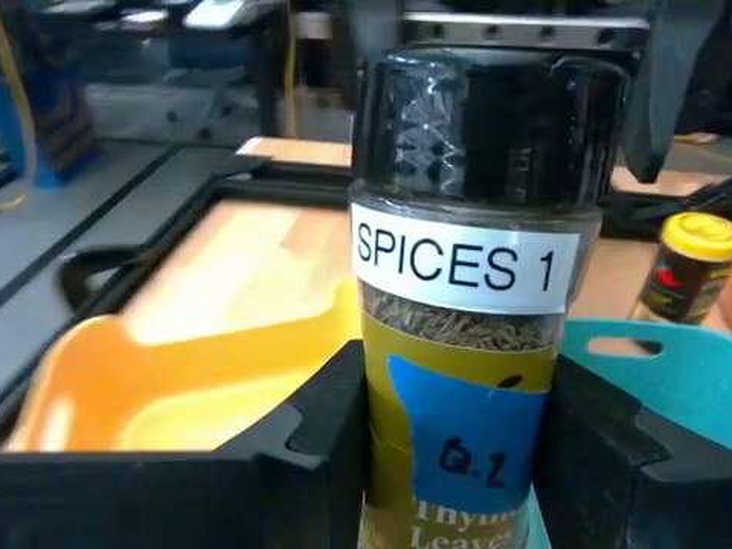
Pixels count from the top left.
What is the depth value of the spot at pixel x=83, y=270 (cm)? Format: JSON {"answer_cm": 45.3}
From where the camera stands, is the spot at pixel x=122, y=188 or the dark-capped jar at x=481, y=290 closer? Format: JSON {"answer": "dark-capped jar at x=481, y=290"}
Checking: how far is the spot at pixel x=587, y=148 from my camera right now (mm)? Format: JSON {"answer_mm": 68}
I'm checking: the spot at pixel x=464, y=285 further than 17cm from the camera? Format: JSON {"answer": false}
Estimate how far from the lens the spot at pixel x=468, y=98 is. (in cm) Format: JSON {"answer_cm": 6.5}
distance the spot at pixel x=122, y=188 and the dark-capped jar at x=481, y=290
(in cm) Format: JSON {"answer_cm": 273.6}
